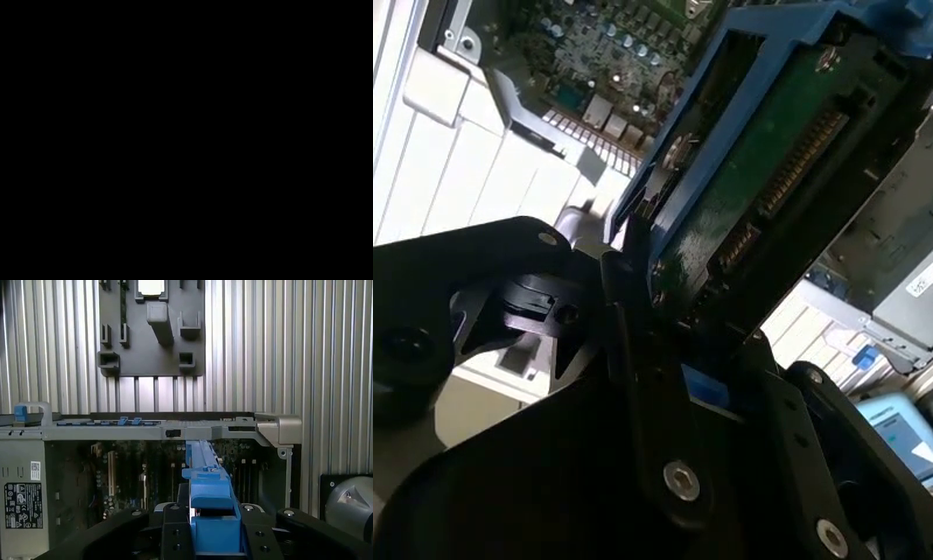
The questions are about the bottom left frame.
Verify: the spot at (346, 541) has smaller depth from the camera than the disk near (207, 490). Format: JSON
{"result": true}
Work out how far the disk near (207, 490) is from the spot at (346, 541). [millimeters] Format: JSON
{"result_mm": 59}
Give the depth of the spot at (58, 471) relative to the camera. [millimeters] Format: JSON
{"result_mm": 340}
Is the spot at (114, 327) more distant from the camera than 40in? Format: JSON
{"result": false}
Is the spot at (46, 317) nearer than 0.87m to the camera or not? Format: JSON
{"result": true}
